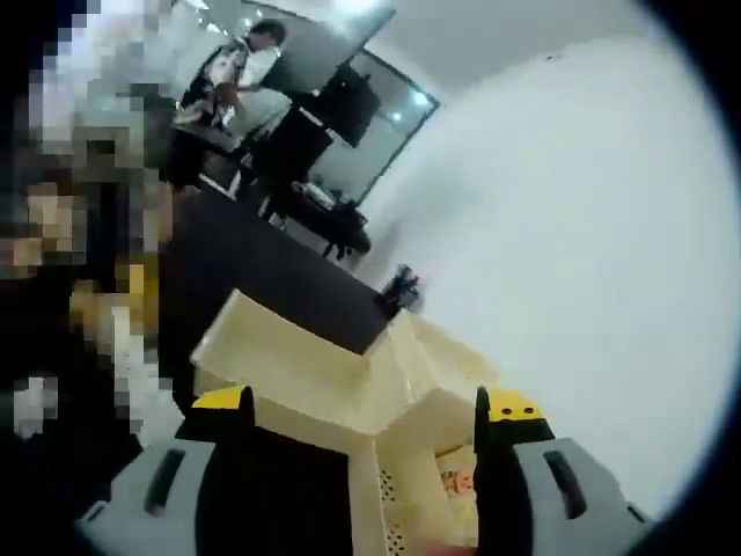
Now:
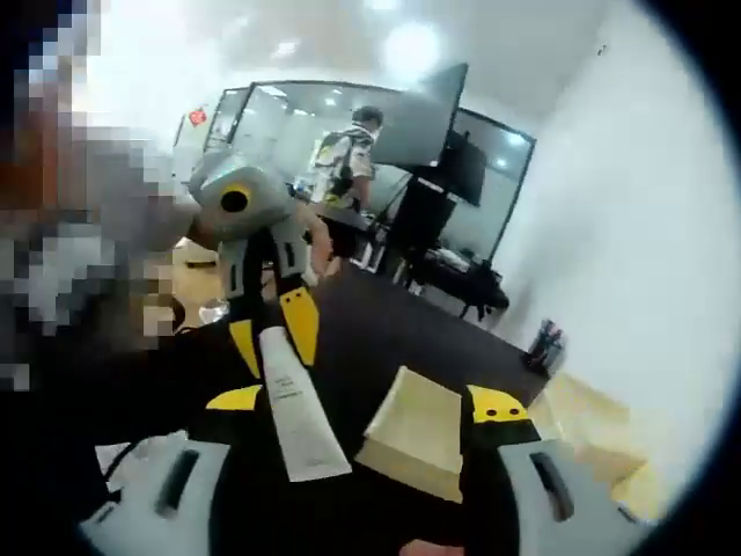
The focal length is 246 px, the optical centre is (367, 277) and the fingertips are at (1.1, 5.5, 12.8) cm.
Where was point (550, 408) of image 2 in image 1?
[394, 347]
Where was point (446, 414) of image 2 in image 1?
[286, 346]
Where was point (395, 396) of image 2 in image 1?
[225, 321]
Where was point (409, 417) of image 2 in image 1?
[247, 348]
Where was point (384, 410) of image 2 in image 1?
[214, 335]
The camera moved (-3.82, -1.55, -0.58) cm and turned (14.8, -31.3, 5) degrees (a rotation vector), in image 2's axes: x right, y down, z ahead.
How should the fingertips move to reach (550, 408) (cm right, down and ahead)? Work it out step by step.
Match in image 1: (394, 347)
Lens distortion: too large to triangulate
Depth by eye: about 19.8 cm
Right of the camera: about 21.6 cm
Down from the camera: about 15.4 cm
Offset = (right, down, depth) - fingertips = (21.6, 15.4, 19.8) - (1.1, 5.5, 12.8) = (20.5, 9.9, 7.0) cm
Would the fingertips close on that exact spot? no
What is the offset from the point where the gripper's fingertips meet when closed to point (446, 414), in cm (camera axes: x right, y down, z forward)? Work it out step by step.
Match in image 1: (286, 346)
Lens distortion: too large to triangulate
Depth by eye: about 27.5 cm
Right of the camera: about 10.3 cm
Down from the camera: about 17.9 cm
Offset = (right, down, depth) - fingertips = (10.3, 17.9, 27.5) - (1.1, 5.5, 12.8) = (9.2, 12.4, 14.7) cm
Would the fingertips close on that exact spot? no
